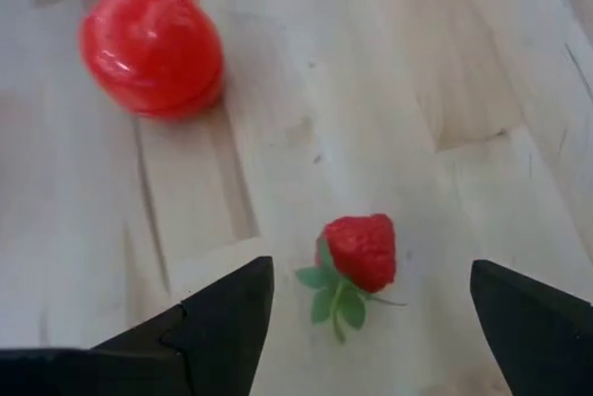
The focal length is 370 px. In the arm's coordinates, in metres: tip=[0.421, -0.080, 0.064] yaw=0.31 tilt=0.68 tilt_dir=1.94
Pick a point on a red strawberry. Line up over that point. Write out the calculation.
Red strawberry: at (359, 253)
Where the gripper would land: (371, 283)
Offset right in the picture ≈ -0.004 m
Offset up in the picture ≈ 0.010 m
Picture right, in the arm's axes = (cos(yaw), sin(yaw)) = (cos(0.31), sin(0.31)) = (0.952, 0.305)
Picture up, in the arm's axes = (-sin(yaw), cos(yaw)) = (-0.305, 0.952)
Move = offset right · picture right + offset up · picture up = -0.004 · (0.952, 0.305) + 0.010 · (-0.305, 0.952) = (-0.007, 0.008) m
Target = tip + move = (0.421, -0.080) + (-0.007, 0.008) = (0.414, -0.072) m
Length of the move = √((-0.007)² + 0.008²) = 0.011 m
Already lined up (within 0.02 m)? 0.011 < 0.02, so yes
